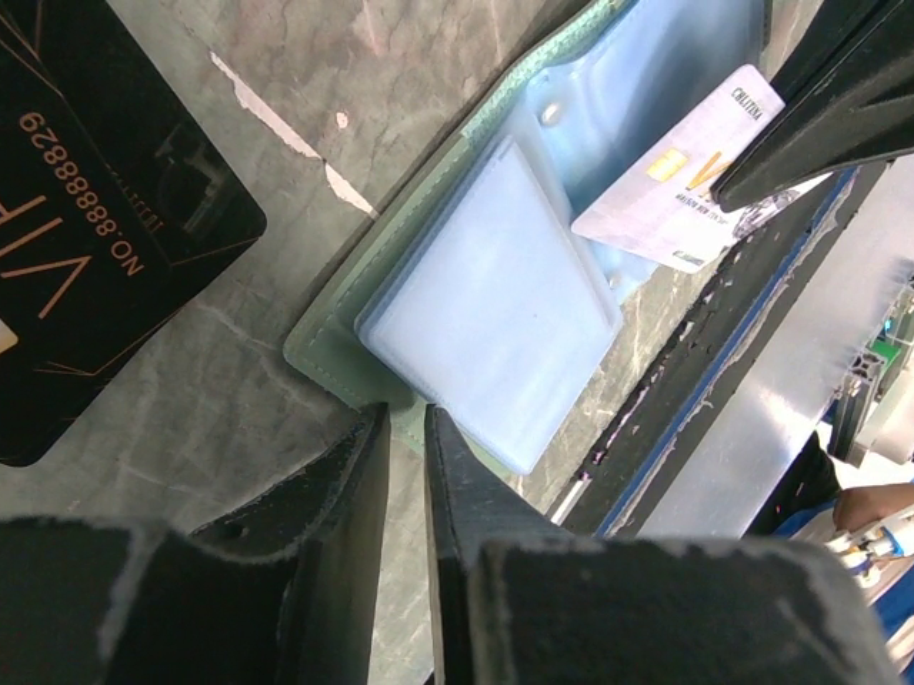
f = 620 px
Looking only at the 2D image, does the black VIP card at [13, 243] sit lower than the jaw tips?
No.
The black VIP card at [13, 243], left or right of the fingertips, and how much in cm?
Estimate: 4.7 cm left.
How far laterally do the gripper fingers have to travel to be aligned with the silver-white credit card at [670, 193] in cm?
Roughly 7.0 cm right.
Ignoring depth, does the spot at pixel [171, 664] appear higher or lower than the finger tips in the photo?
The spot at pixel [171, 664] is lower in the photo.
